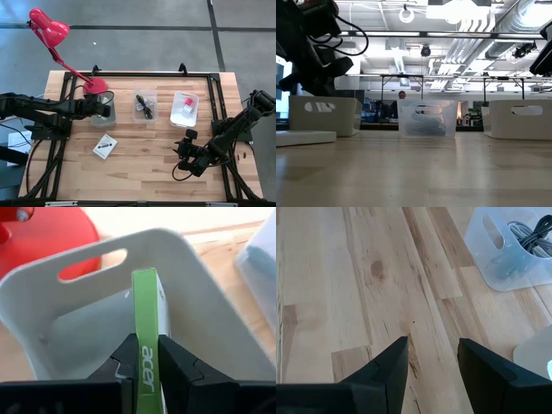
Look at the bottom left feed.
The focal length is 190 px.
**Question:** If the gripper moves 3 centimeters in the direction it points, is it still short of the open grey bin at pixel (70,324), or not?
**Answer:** Yep

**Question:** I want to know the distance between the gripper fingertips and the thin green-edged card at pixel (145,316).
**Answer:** 2.1 centimeters

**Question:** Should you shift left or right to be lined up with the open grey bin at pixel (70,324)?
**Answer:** Left

